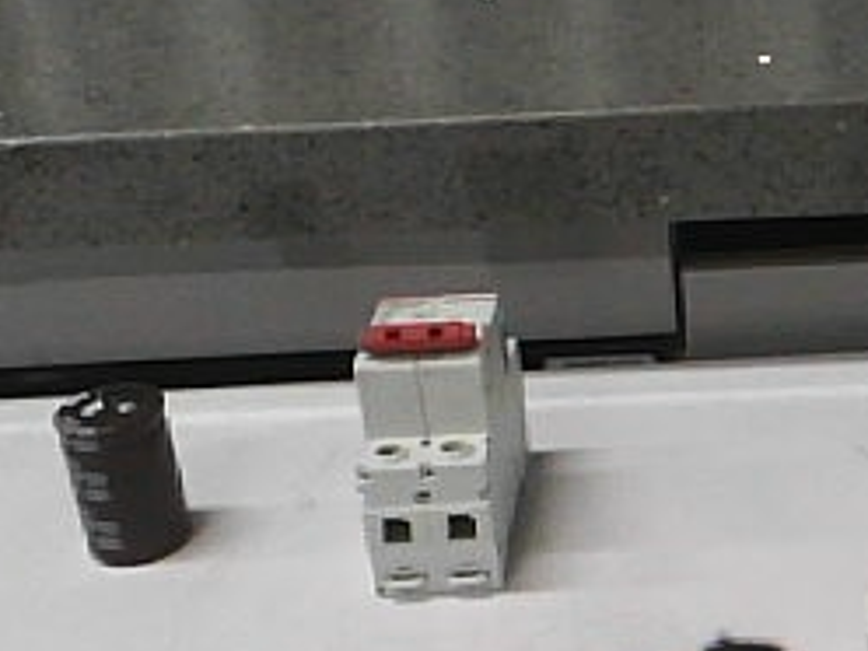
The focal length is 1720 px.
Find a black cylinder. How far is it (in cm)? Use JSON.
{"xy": [117, 442], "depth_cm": 49.0}
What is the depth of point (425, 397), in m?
0.47
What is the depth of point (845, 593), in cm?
46.8
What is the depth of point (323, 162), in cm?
55.8
